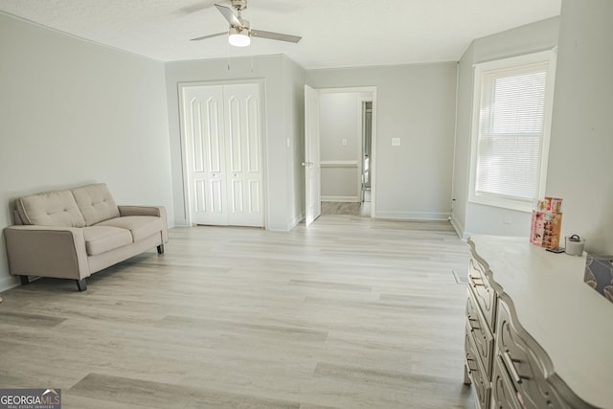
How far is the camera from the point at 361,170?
8.09 metres

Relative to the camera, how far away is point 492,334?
1.41 metres

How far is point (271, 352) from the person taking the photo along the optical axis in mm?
2393

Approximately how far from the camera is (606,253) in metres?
1.57

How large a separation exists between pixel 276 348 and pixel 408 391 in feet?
2.82

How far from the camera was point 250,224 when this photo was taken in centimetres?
591

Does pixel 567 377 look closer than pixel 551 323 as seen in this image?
Yes

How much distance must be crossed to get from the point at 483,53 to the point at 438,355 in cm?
377

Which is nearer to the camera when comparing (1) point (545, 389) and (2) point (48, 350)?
(1) point (545, 389)

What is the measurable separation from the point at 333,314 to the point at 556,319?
1.98m

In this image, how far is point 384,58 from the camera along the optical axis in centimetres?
566

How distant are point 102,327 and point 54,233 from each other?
1.12 metres

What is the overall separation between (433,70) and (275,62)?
250 cm

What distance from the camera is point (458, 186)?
5.67 m

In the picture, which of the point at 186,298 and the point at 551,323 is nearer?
the point at 551,323

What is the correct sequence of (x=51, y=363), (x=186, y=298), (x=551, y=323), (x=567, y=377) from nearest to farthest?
(x=567, y=377)
(x=551, y=323)
(x=51, y=363)
(x=186, y=298)

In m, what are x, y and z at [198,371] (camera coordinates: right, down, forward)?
(-0.63, 0.97, 2.22)

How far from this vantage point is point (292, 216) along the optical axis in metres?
5.87

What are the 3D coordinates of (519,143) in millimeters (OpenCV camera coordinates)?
(2418, -695, 4312)

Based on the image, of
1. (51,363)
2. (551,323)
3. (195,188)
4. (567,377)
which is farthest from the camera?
(195,188)

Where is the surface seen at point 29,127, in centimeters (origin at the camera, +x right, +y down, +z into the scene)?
(-268, -74, 367)

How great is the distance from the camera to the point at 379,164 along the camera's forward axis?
636 cm

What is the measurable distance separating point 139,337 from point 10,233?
6.12 ft
